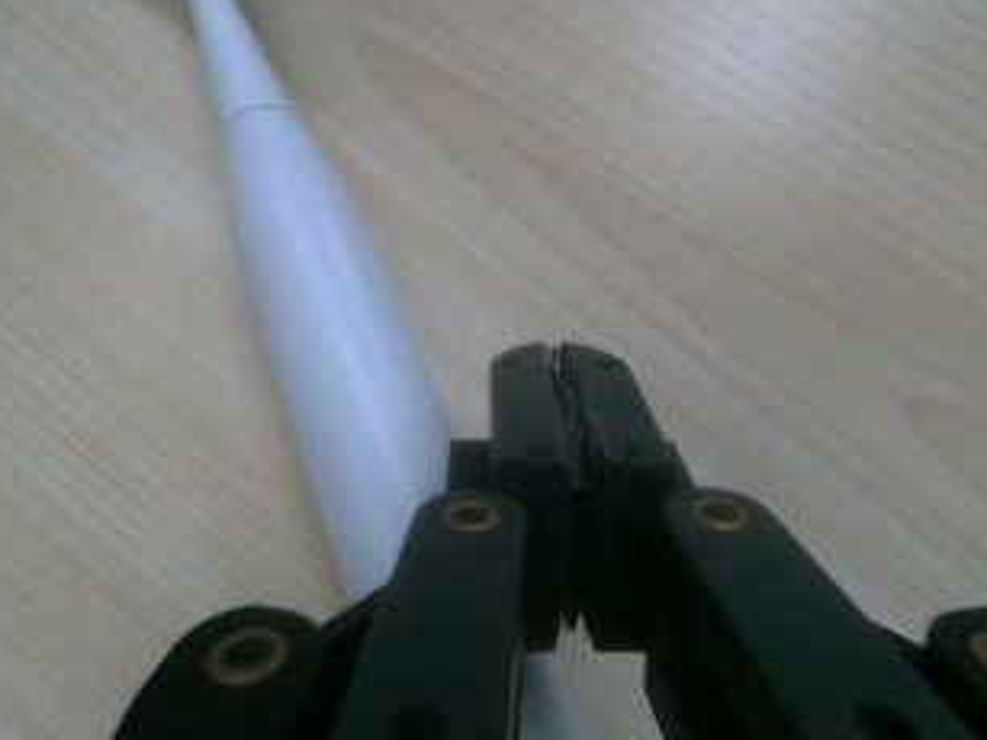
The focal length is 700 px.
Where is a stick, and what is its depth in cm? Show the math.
Location: (307, 291)
Opposite edges: (251, 290), (373, 251)
Apparent size = √((373 − 251)² + (290 − 251)²) = 128 px
Real size ≈ 2.5 cm
Depth = focal length × real size ÷ apparent size = 700 × 2.5 ÷ 128 = 13.7 cm
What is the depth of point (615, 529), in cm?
7.6
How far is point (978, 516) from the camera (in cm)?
13.7
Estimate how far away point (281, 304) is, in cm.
12.9
